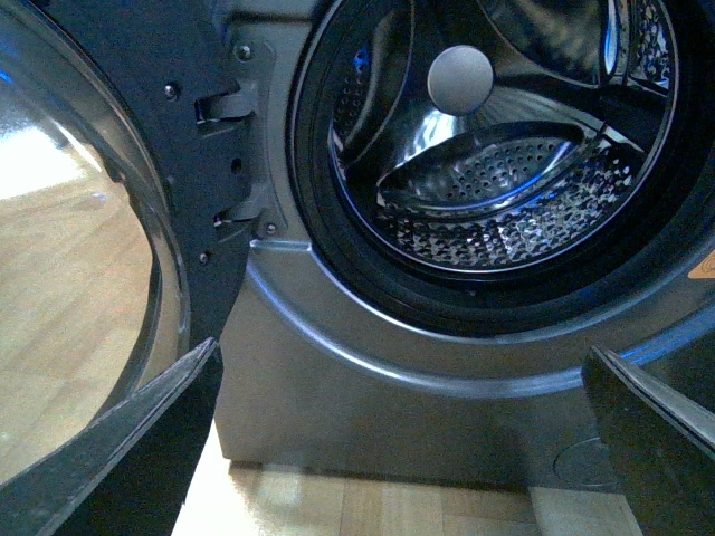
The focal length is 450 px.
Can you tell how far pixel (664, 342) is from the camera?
18.1 in
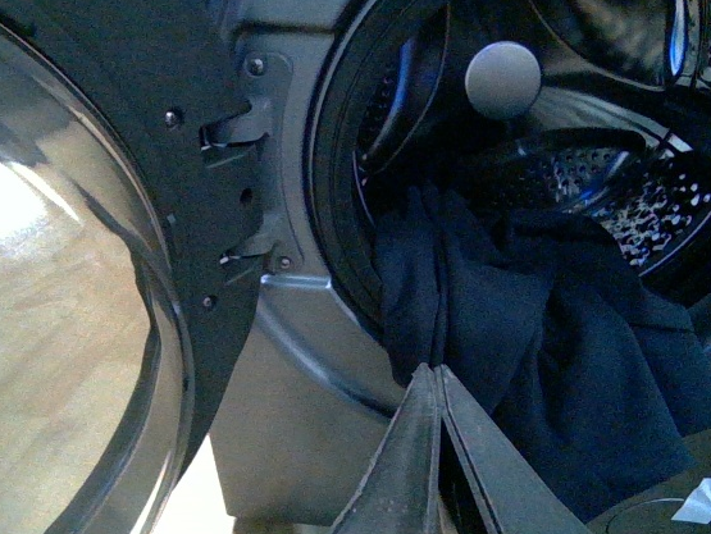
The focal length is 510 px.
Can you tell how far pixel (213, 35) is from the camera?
11.3 in
